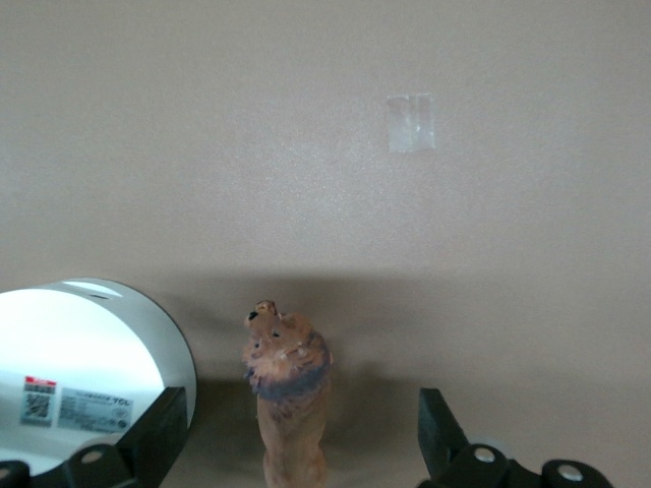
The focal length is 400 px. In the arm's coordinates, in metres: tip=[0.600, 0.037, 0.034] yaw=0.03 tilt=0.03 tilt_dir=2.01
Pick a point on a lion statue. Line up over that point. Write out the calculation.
Lion statue: pixel (290, 402)
Spot straight below the gripper: (303, 397)
Gap right in the image ≈ -0.003 m
Gap up in the image ≈ 0.008 m
Image right, in the arm's axes = (cos(yaw), sin(yaw)) = (cos(0.03), sin(0.03)) = (1.000, 0.030)
Image up, in the arm's axes = (-sin(yaw), cos(yaw)) = (-0.030, 1.000)
Move = gap right × image right + gap up × image up = -0.003 × (1.000, 0.030) + 0.008 × (-0.030, 1.000) = (-0.003, 0.008) m
Target = tip + move = (0.600, 0.037) + (-0.003, 0.008) = (0.597, 0.045) m
Distance to move = √((-0.003)² + 0.008²) = 0.009 m
Already lined up (within 0.02 m)? 0.009 < 0.02, so yes
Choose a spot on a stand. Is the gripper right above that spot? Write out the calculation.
Stand: pixel (112, 346)
Spot straight below the gripper: (303, 397)
Gap right in the image ≈ -0.086 m
Gap up in the image ≈ 0.020 m
Image right, in the arm's axes = (cos(yaw), sin(yaw)) = (cos(0.03), sin(0.03)) = (1.000, 0.030)
Image up, in the arm's axes = (-sin(yaw), cos(yaw)) = (-0.030, 1.000)
Move = gap right × image right + gap up × image up = -0.086 × (1.000, 0.030) + 0.020 × (-0.030, 1.000) = (-0.087, 0.017) m
Target = tip + move = (0.600, 0.037) + (-0.087, 0.017) = (0.513, 0.054) m
Distance to move = √((-0.087)² + 0.017²) = 0.089 m
Lined up (within 0.02 m)? 0.089 ≥ 0.02, so no
